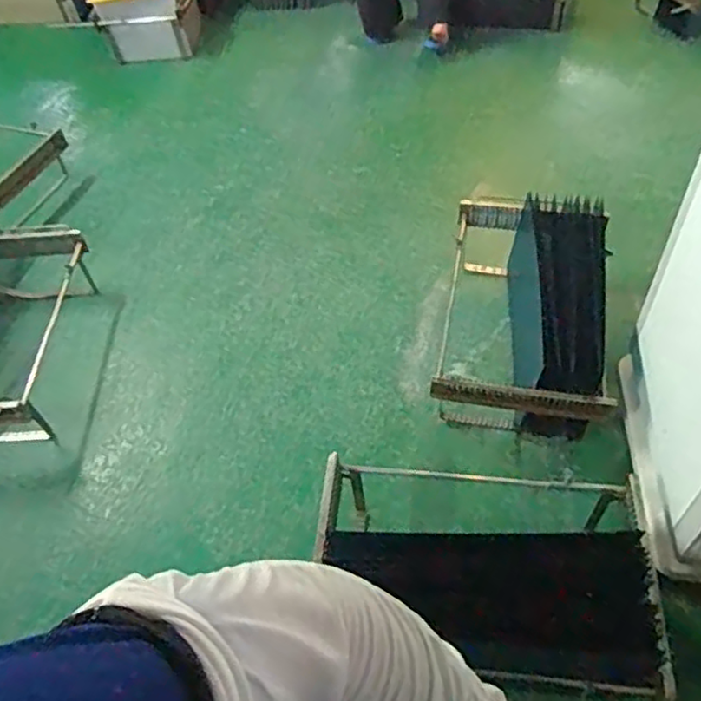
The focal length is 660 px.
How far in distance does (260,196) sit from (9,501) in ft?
4.372

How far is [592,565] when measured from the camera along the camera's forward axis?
132.1 centimetres

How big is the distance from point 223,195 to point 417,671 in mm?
2265

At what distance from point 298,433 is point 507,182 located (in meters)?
1.245

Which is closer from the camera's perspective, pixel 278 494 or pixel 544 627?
pixel 544 627

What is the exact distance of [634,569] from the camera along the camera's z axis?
1291 millimetres

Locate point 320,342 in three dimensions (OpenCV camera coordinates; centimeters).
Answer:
(-9.1, -2.5, 201.1)

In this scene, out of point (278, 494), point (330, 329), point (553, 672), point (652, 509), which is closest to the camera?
point (553, 672)

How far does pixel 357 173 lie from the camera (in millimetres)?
2497

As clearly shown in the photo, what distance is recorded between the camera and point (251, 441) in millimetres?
1820

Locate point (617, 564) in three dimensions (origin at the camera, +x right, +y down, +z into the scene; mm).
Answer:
(523, 419, 1304)

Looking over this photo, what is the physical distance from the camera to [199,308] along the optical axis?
2143 mm

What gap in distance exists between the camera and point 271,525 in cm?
166.7

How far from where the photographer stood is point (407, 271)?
216.7 cm

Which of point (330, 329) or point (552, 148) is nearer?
point (330, 329)

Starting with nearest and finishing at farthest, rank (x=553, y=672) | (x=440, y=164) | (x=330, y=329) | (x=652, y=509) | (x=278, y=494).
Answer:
(x=553, y=672) → (x=652, y=509) → (x=278, y=494) → (x=330, y=329) → (x=440, y=164)

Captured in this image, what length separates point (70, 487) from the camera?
1790mm

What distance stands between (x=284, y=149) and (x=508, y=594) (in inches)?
75.93

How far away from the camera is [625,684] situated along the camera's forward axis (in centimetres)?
122.1

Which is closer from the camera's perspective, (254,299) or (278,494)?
(278,494)

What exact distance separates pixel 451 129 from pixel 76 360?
1.687m

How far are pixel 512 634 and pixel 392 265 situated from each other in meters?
1.220

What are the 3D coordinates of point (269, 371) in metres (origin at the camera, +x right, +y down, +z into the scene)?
(-0.240, 0.063, 1.964)
